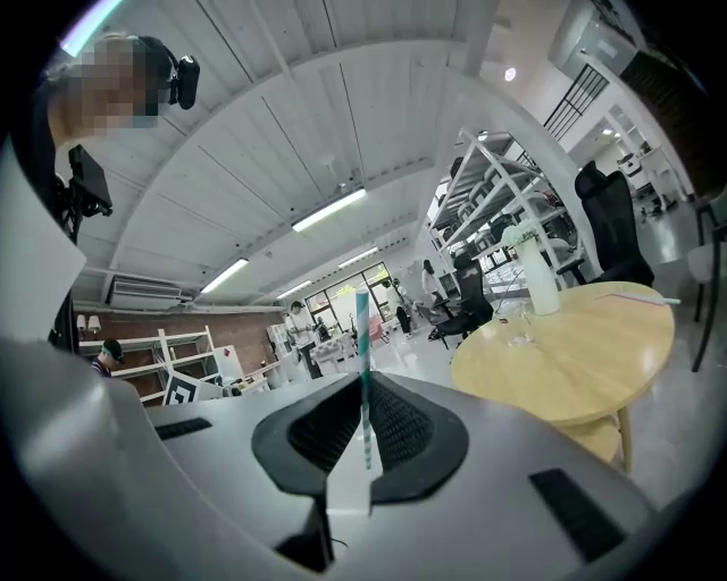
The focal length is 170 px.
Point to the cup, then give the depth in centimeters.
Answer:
(519, 330), 35.5 centimeters

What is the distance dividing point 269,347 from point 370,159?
5.619 m

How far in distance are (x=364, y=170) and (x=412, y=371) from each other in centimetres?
300.6

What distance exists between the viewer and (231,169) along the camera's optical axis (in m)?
1.349

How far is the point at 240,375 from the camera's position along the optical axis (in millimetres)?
3065

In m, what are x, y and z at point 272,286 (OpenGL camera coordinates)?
(-2.647, 0.060, -4.481)

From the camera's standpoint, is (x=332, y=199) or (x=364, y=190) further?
(x=332, y=199)

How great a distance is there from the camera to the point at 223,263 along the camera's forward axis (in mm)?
2732

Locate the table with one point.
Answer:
(579,356)

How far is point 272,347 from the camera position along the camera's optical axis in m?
4.961

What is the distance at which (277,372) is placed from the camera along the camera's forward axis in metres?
4.434

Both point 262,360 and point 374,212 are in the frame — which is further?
point 262,360

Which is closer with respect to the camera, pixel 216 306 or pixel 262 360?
pixel 216 306

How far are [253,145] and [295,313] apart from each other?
290.0 centimetres

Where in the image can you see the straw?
[361, 373]

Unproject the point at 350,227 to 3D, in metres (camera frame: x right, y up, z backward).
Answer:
(-0.363, 1.397, -3.788)

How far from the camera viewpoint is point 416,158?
7.905ft

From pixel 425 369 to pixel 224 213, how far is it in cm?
338.2

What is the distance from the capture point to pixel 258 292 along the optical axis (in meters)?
4.434

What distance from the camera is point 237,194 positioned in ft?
5.566
